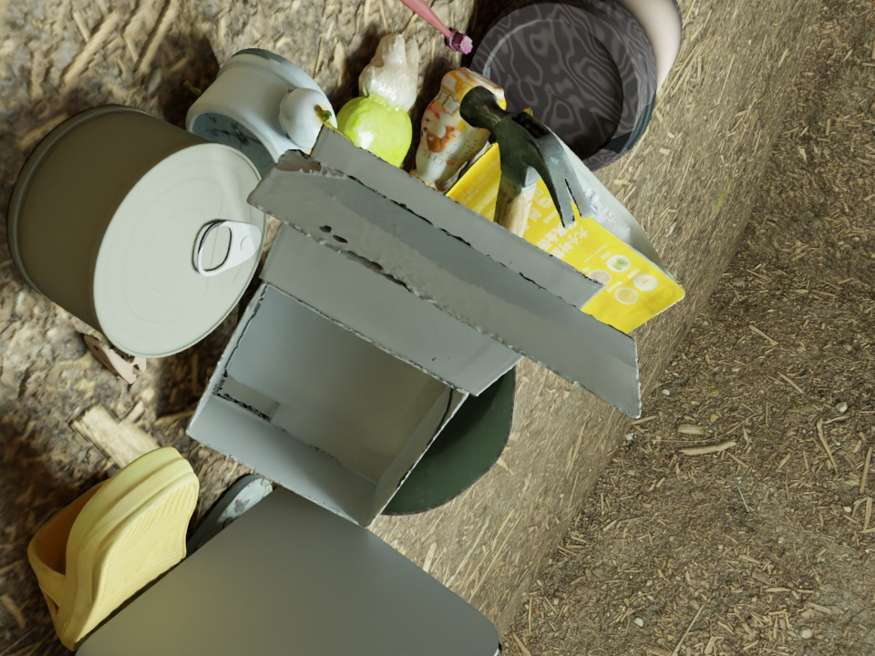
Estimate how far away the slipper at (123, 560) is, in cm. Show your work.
Opposite edges: (45, 599), (195, 473)
True size across the line of sight ≈ 13.3 cm
Apparent size = √((195 − 45)² + (599 − 473)²) = 196 px
Focal length ≈ 840 px
Distance = focal length × true size ÷ apparent size = 840 × 13.3 ÷ 196 = 57.0 cm
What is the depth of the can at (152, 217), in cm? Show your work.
Opposite edges: (15, 184), (252, 280)
True size across the line of sight ≈ 14.6 cm
Apparent size = √((252 − 15)² + (280 − 184)²) = 256 px
Distance = focal length × true size ÷ apparent size = 840 × 14.6 ÷ 256 = 47.9 cm
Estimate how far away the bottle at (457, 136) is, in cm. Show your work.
Opposite edges: (482, 75), (428, 184)
True size across the line of sight ≈ 11.0 cm
Apparent size = √((482 − 428)² + (184 − 75)²) = 122 px
Distance = focal length × true size ÷ apparent size = 840 × 11.0 ÷ 122 = 75.7 cm
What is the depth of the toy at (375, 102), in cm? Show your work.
Opposite edges: (415, 40), (357, 146)
True size across the line of sight ≈ 9.5 cm
Apparent size = √((415 − 357)² + (146 − 40)²) = 121 px
Distance = focal length × true size ÷ apparent size = 840 × 9.5 ÷ 121 = 66.0 cm
